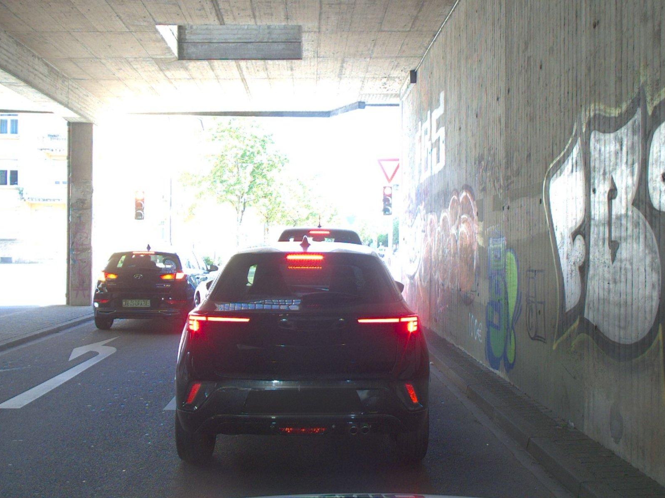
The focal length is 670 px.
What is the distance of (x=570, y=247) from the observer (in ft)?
18.8

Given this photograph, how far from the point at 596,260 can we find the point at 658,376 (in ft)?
3.78

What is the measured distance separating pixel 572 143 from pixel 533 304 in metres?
1.64

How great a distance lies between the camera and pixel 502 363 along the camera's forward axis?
7650 mm

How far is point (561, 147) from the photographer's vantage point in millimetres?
5843

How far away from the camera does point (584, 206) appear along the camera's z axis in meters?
5.48

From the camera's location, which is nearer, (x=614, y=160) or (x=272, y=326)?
(x=272, y=326)

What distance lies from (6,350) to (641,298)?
331 inches

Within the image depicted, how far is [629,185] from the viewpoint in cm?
469

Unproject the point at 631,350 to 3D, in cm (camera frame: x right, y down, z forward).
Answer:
(206, 66, 461)

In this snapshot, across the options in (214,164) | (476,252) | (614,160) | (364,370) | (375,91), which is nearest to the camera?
(364,370)

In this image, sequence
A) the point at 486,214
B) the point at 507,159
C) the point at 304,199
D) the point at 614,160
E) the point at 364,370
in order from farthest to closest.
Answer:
the point at 304,199 → the point at 486,214 → the point at 507,159 → the point at 614,160 → the point at 364,370

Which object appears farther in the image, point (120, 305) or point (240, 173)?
point (240, 173)

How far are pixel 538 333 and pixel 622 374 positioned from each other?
1755 mm

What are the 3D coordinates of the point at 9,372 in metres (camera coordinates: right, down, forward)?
(-3.82, 1.39, 7.95)

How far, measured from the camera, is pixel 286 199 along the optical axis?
61.9 metres

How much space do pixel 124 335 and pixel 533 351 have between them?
725 centimetres

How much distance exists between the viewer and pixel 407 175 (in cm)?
1494

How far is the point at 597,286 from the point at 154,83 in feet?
37.4

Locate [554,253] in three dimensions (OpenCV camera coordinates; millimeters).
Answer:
(2017, 36, 6084)

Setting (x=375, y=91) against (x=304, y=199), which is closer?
(x=375, y=91)

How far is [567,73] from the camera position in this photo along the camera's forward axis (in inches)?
224

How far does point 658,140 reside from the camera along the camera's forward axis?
4.27m
